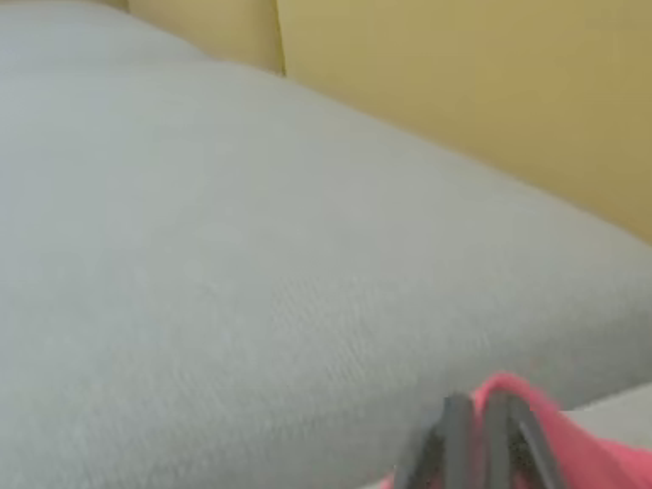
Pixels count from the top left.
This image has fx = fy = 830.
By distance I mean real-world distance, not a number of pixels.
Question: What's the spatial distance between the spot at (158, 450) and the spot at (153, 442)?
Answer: 0.6 cm

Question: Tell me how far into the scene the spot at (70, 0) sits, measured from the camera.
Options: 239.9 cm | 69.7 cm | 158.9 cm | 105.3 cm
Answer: 239.9 cm

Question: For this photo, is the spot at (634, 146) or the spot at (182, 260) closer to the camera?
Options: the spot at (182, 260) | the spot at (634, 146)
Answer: the spot at (182, 260)

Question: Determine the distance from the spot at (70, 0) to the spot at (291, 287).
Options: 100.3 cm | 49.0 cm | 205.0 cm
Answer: 205.0 cm

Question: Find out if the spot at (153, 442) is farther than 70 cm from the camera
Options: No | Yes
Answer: No

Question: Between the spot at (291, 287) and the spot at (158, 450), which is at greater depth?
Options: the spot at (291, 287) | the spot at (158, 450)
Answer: the spot at (291, 287)

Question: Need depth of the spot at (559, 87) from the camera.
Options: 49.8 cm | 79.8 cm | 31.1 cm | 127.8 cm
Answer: 79.8 cm

